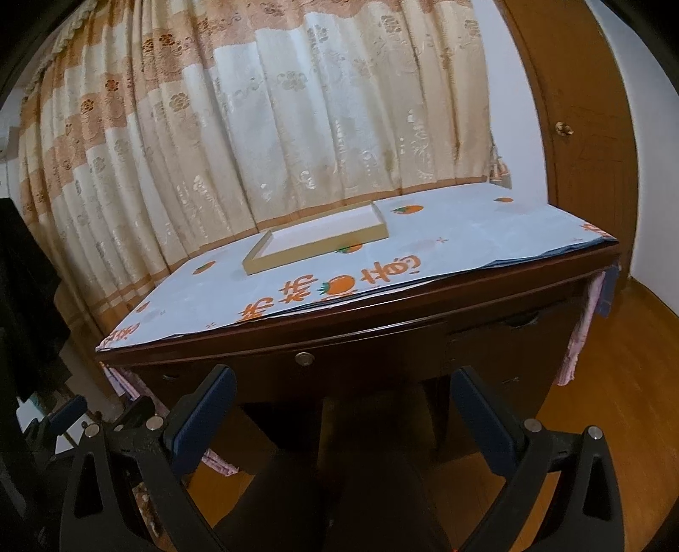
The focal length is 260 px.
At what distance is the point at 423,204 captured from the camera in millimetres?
650

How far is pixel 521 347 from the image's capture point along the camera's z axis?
1.322 ft

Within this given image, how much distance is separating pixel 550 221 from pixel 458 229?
0.663 feet

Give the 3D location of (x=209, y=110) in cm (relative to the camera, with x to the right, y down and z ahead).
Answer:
(-43.8, -60.4, 63.0)

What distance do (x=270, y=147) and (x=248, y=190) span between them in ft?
0.543

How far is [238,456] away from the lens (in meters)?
0.729

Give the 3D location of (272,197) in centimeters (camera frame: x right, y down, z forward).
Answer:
(-23.3, -32.0, 82.0)

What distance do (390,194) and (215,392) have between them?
83.7 cm

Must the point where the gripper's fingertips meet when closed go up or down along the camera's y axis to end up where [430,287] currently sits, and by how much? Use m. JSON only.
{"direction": "up", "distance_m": 0.043}

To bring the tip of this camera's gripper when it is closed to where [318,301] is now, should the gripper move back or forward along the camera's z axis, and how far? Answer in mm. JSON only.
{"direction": "forward", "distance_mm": 226}

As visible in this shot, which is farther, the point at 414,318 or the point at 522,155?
the point at 522,155

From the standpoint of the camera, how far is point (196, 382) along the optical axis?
1.607 ft

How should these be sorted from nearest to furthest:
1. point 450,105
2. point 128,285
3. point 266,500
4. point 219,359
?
point 266,500, point 219,359, point 450,105, point 128,285

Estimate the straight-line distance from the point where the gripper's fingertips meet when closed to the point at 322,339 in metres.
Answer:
0.242

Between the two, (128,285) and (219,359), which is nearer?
(219,359)

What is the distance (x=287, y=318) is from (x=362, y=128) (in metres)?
0.651

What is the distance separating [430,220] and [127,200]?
3.541 feet

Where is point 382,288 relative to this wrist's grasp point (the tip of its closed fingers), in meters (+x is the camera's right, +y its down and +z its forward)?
(0.052, -0.041, 0.209)

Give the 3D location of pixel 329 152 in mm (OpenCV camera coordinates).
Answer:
(-40, -447, 750)

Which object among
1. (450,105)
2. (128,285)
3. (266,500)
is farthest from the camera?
(128,285)

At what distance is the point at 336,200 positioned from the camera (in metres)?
0.835

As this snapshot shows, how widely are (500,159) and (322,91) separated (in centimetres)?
65.7

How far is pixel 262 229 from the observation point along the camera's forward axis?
88.5 centimetres

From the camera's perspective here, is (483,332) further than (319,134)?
No

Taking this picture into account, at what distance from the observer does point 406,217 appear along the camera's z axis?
58.0 centimetres

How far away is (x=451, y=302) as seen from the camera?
33.1 centimetres

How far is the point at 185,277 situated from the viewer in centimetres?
70.1
